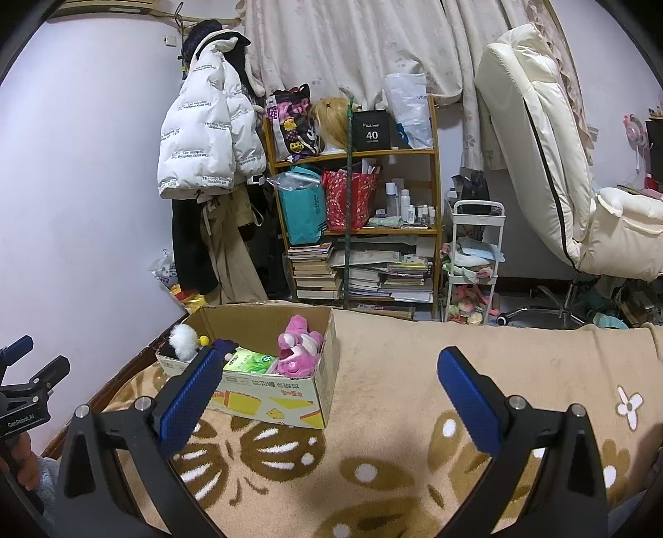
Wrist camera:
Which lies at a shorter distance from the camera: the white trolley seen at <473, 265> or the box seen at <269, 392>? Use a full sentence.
In this photo, of the white trolley seen at <473, 265> and the box seen at <269, 392>, the one closer to the camera is the box.
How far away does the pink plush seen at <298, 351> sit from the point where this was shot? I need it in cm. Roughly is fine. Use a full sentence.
The camera is separated from the pink plush seen at <298, 351> by 31 centimetres.
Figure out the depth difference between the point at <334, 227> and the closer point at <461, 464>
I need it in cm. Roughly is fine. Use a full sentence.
The depth of the point at <334, 227> exceeds that of the point at <461, 464> by 86 centimetres.
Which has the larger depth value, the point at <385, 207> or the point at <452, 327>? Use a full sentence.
In terms of distance to the camera, between the point at <385, 207> and the point at <452, 327> the larger belongs to the point at <385, 207>.
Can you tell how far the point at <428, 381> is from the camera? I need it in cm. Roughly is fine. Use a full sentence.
From the lens, the point at <428, 381> is about 35 centimetres away.
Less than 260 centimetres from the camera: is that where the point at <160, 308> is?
Yes
